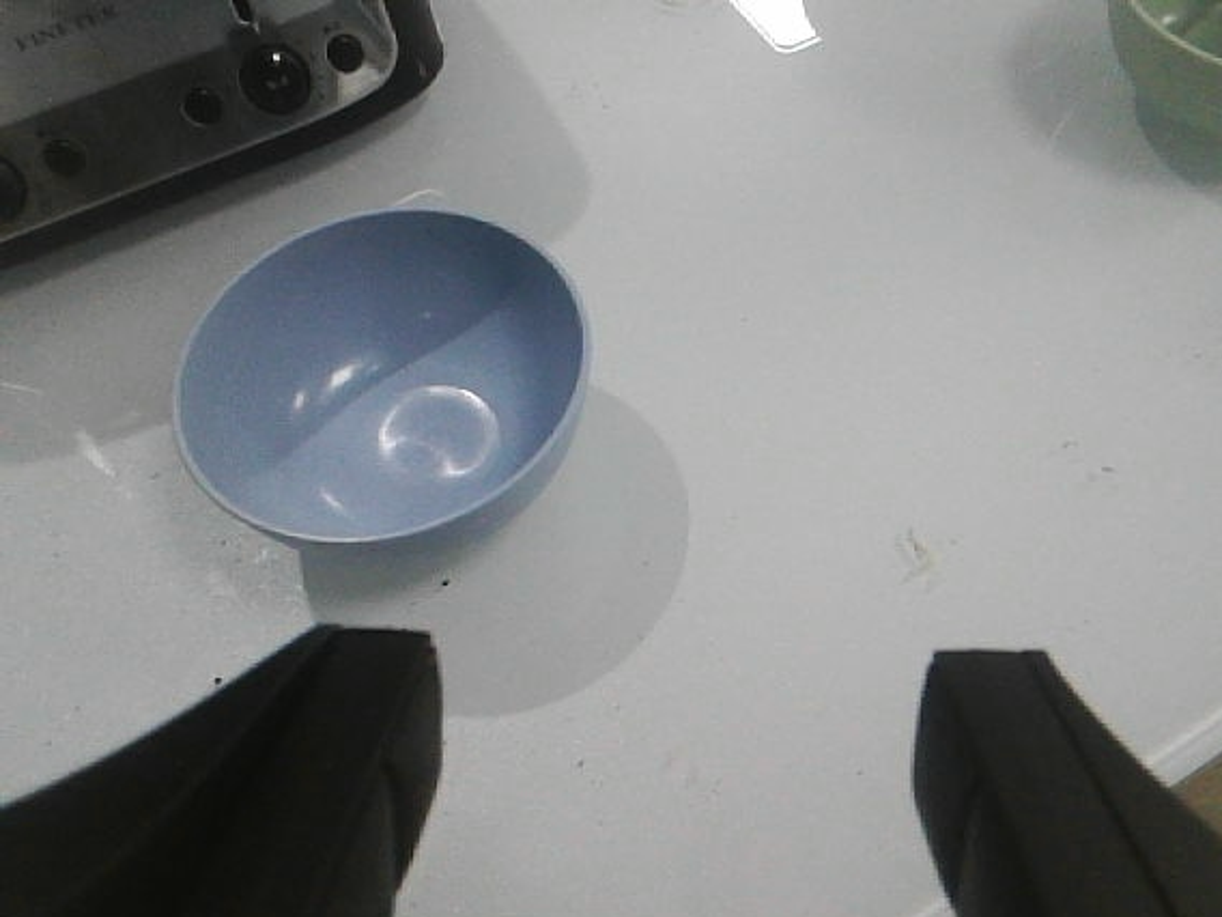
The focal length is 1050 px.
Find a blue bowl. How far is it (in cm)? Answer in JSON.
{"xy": [384, 382], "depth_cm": 40.4}
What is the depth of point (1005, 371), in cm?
39.9
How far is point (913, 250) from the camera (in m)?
0.436
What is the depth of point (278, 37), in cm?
42.9
